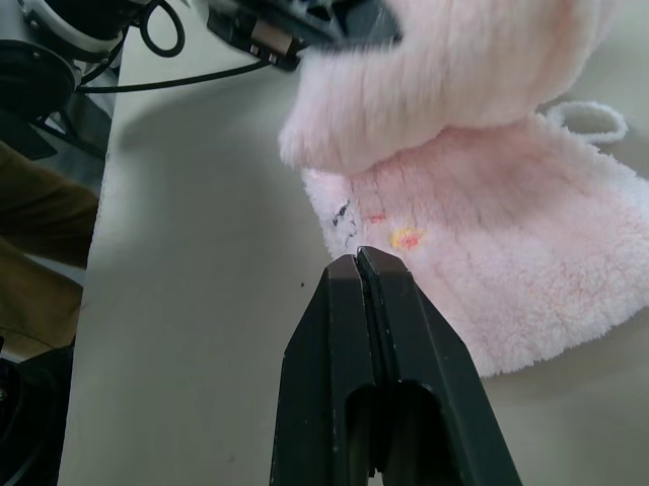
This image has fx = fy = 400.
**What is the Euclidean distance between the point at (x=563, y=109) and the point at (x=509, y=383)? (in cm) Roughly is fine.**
It comes to 14 centimetres.

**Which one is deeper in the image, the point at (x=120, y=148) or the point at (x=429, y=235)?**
The point at (x=120, y=148) is the farther one.

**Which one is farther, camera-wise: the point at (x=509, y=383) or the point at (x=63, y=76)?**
the point at (x=63, y=76)

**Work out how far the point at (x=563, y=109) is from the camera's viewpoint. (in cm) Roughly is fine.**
The depth is 19 centimetres.

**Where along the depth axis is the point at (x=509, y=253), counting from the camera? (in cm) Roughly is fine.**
I'd estimate 15 centimetres.

